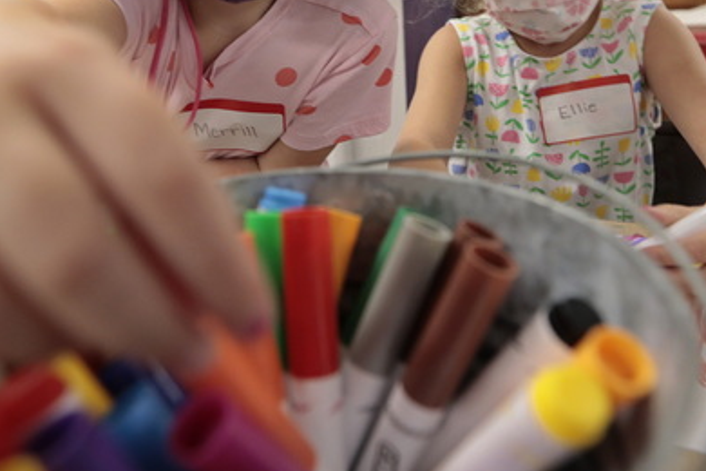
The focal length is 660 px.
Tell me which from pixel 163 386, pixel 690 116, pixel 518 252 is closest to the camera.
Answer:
pixel 163 386

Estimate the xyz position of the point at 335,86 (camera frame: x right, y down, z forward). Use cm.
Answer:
(-2, -18, 76)

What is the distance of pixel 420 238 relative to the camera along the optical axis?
0.22 meters

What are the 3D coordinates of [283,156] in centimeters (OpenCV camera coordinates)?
(-8, -9, 78)

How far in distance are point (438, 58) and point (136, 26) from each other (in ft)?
1.25

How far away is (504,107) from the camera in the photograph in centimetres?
82

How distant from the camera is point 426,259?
0.74 feet

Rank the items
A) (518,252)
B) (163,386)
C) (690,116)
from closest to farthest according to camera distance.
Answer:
(163,386) → (518,252) → (690,116)

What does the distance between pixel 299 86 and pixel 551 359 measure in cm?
59

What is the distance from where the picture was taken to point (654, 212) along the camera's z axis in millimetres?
464

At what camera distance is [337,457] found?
24 cm

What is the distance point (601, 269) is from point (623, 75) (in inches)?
24.4

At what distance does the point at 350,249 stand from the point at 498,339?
0.21 ft

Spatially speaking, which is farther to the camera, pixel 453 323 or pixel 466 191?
pixel 466 191

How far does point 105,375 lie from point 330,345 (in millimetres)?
75

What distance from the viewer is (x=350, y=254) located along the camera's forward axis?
0.88ft

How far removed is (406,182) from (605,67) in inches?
23.3

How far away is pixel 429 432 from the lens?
0.76 feet

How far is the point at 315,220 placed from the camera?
0.75 feet

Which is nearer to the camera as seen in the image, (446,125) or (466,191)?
(466,191)

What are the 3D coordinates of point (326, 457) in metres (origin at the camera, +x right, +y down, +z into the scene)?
(-0.01, 0.07, 0.24)

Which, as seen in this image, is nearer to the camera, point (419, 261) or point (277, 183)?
point (419, 261)

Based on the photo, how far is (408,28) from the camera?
1.40 m
